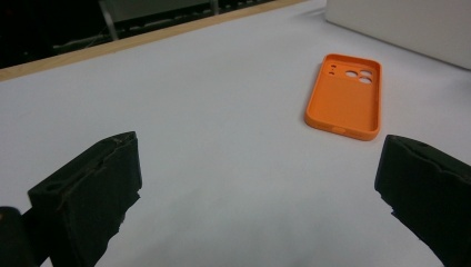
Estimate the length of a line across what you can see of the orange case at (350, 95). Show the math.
Physical size ≈ 7.6 cm
Opposite edges: (315, 87), (379, 103)
Apparent size = √((379 - 315)² + (103 - 87)²) = 66 px
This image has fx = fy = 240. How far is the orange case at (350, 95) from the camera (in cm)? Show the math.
Distance from the camera = focal length × physical size / apparent size = 240 × 7.6 / 66 = 27.6 cm
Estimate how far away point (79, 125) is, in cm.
26.4
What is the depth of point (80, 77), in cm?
33.7
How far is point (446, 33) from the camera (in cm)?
33.1
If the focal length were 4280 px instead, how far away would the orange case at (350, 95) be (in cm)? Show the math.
Distance from the camera = focal length × physical size / apparent size = 4280 × 7.6 / 66 = 492.8 cm
